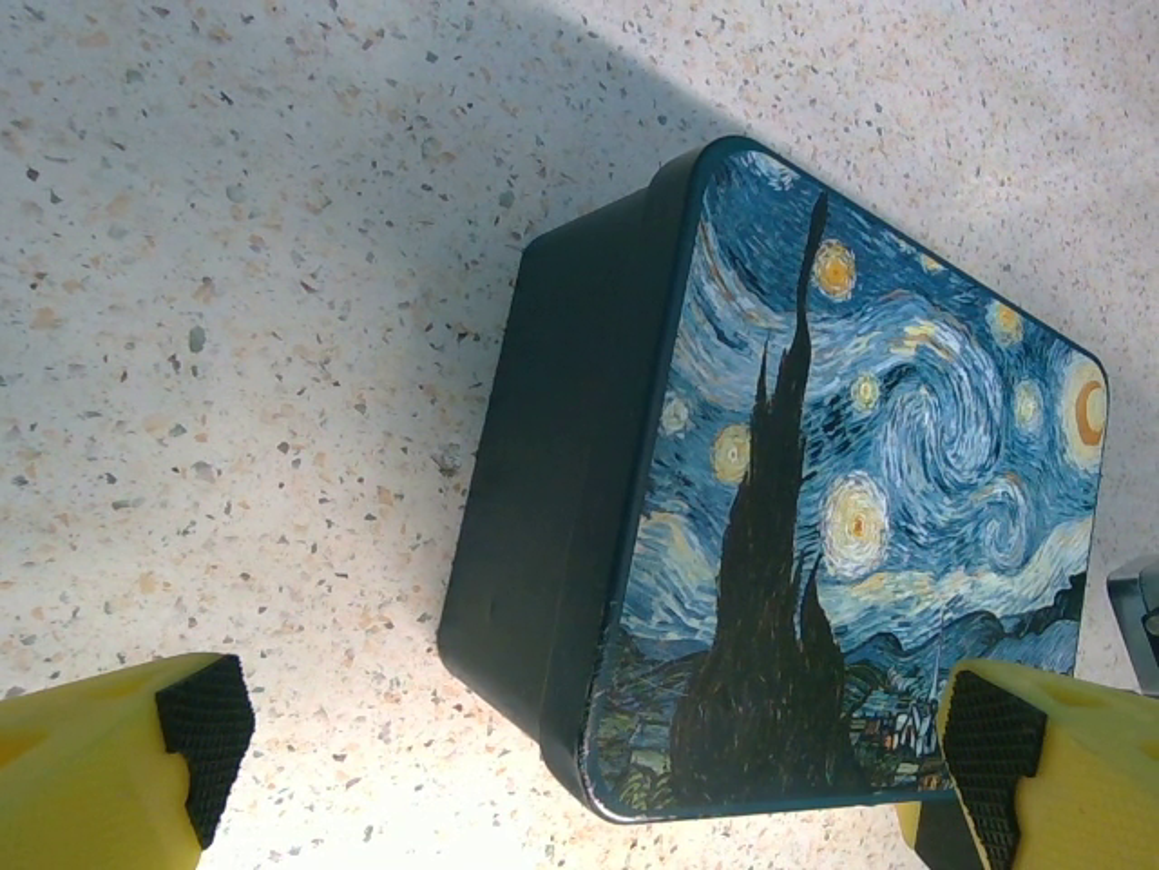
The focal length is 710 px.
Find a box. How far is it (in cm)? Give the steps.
Location: (786, 466)
Endpoints: (720, 814), (852, 203)
Size in pixels = sqrt((852 - 720)^2 + (814 - 203)^2) = 625 px
Actual size: about 12.7 cm
Distance from the camera = focal length * actual size / size in pixels = 710 * 12.7 / 625 = 14.4 cm
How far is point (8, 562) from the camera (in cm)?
13.5
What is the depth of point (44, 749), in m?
0.067
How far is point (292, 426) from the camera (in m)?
0.162
